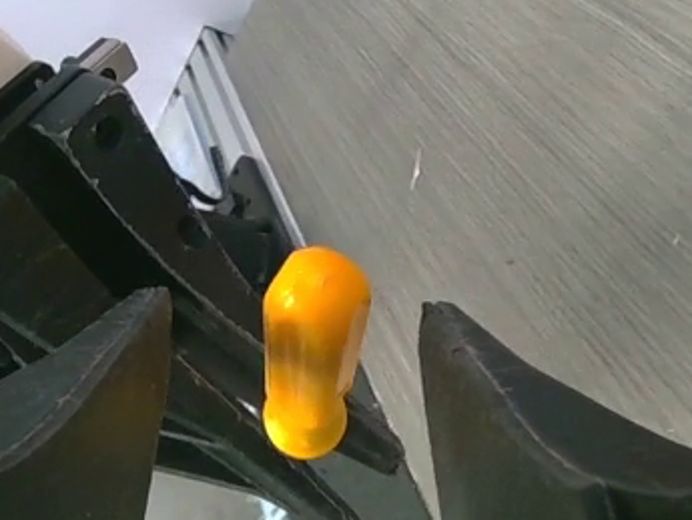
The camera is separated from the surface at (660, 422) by 293 millimeters.
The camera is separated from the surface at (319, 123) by 533 millimeters.
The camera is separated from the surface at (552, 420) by 87 millimeters.
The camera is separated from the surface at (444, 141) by 420 millimeters.
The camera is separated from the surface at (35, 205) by 173 millimeters.
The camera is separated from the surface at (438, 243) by 411 millimeters.
